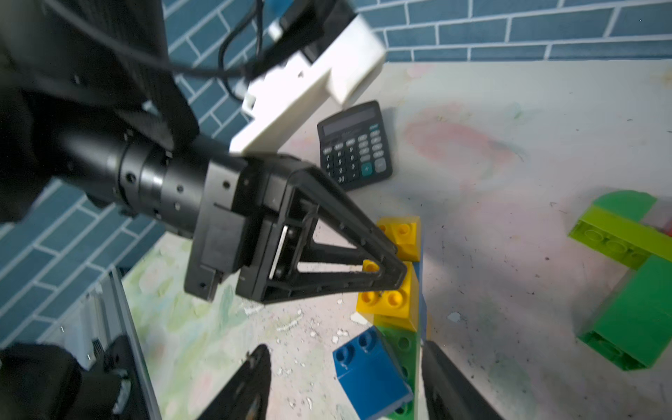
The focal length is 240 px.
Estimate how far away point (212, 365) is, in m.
0.32
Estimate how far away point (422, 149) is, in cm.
37.9
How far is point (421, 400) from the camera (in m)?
0.22
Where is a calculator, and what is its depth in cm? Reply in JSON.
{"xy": [354, 145], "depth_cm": 40.6}
